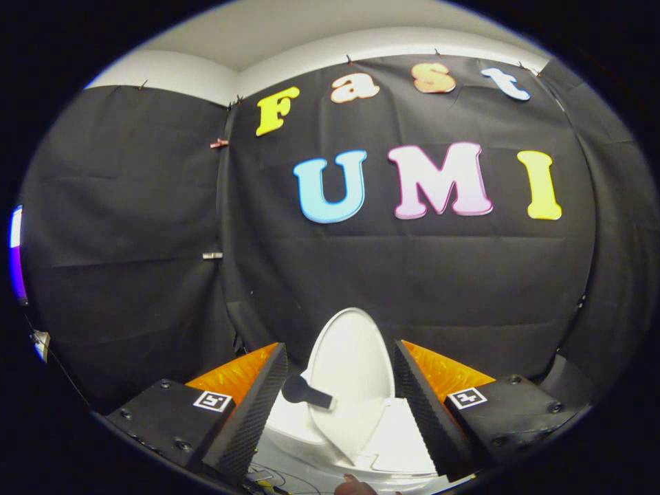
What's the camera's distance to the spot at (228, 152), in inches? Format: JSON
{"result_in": 43.4}
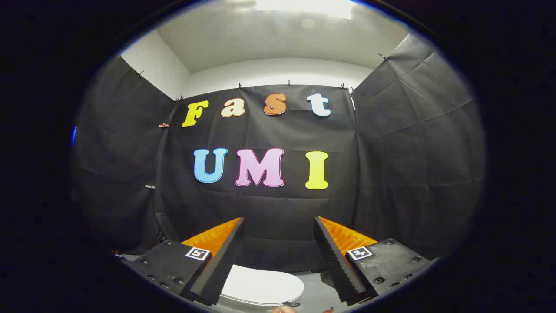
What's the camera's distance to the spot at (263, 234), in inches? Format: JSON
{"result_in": 35.5}
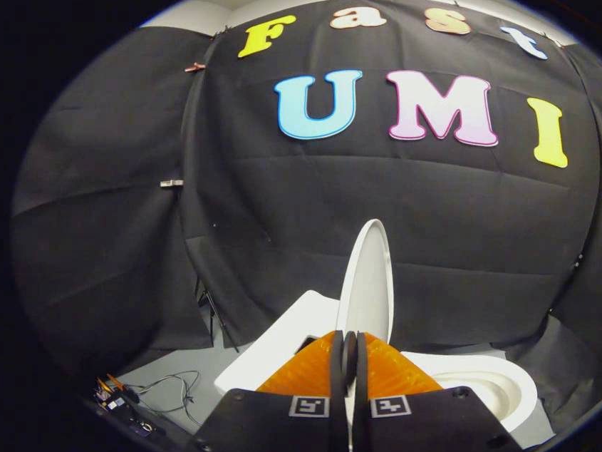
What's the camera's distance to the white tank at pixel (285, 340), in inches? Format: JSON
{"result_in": 16.7}
